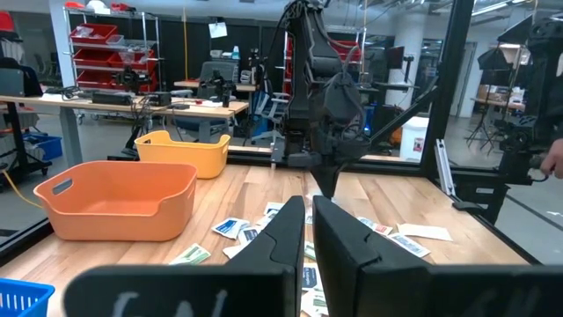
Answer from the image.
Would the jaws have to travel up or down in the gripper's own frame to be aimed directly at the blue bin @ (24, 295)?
down

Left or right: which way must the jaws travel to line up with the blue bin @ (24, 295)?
left

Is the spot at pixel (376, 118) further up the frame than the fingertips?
yes

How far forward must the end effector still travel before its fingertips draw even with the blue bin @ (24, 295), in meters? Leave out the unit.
0.100

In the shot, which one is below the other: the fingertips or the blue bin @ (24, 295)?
the blue bin @ (24, 295)

